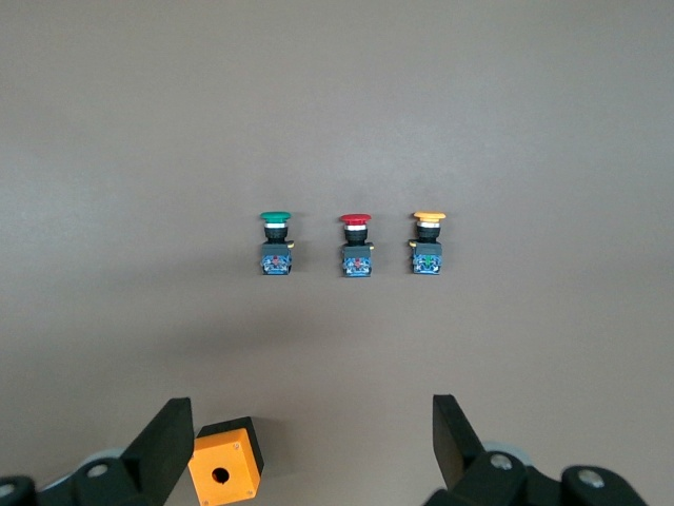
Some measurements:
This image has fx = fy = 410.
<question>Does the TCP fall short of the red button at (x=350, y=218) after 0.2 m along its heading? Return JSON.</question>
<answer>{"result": true}</answer>
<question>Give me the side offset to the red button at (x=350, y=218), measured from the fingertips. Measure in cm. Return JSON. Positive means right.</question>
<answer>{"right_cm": 2.7}</answer>
